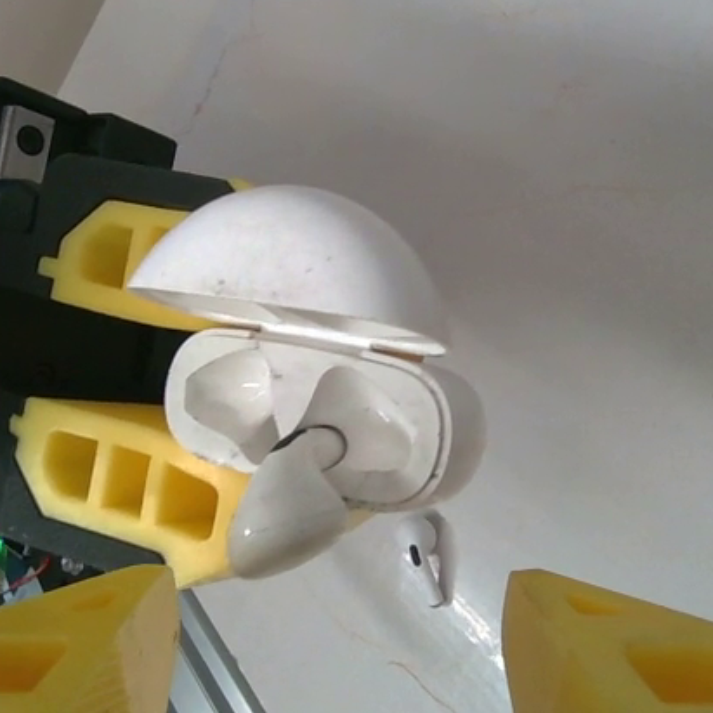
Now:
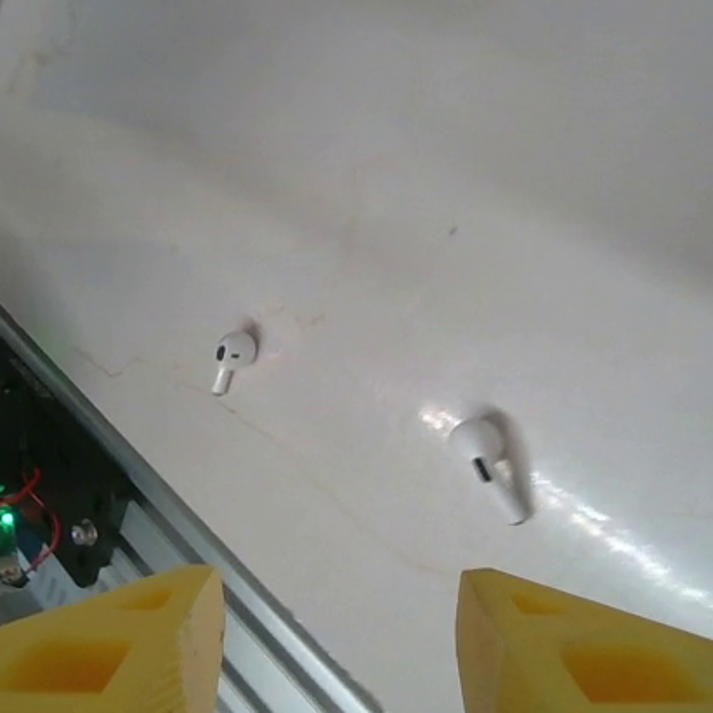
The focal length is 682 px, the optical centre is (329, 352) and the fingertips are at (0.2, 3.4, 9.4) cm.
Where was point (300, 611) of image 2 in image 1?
[243, 660]
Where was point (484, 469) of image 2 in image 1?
[418, 555]
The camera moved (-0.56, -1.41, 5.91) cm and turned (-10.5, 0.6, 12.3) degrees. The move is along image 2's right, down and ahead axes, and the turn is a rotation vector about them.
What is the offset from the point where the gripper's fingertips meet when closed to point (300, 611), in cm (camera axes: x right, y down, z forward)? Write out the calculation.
In image 1: (243, 660)
Lens distortion: small
Without the rotation = (243, 660) rotated by (10.5, -0.6, -12.3) degrees = (292, 532)
Shift in y = 532 - 611 = -79 px
Pixels from centre = 532 - 352 = 180 px
Depth = (focal length * move down - pixels from centre * move ahead) / shift = (682 * (-1.41) - 180 * 5.91) / (-79) = (-961.62 - 1063.8) / (-79) = -2025.42 / (-79) = 25.6 cm
Right of the camera = (x - centre x) * depth / focal length = (300 - 329) * 25.6 / 682 = -1.1 cm
Down from the camera = (y - centre y) * depth / focal length = (611 - 352) * 25.6 / 682 = 9.7 cm
Offset = (right, down, depth) - fingertips = (-1.1, 9.7, 25.6) - (0.2, 3.4, 9.4) = (-1.3, 6.3, 16.2) cm
Between the fingers? no
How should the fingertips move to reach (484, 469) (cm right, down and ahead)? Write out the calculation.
In image 1: (418, 555)
Lens distortion: small
Without the rotation = (418, 555) rotated by (10.5, -0.6, -12.3) degrees = (435, 404)
Shift in y = 404 - 469 = -65 px
Pixels from centre = 404 - 352 = 52 px
Depth = (focal length * move down - pixels from centre * move ahead) / shift = (682 * (-1.41) - 52 * 5.91) / (-65) = (-961.62 - 307.32) / (-65) = -1268.94 / (-65) = 19.5 cm
Right of the camera = (x - centre x) * depth / focal length = (484 - 329) * 19.5 / 682 = 4.4 cm
Down from the camera = (y - centre y) * depth / focal length = (469 - 352) * 19.5 / 682 = 3.3 cm
Offset = (right, down, depth) - fingertips = (4.4, 3.3, 19.5) - (0.2, 3.4, 9.4) = (4.2, -0.1, 10.1) cm
Between the fingers? no
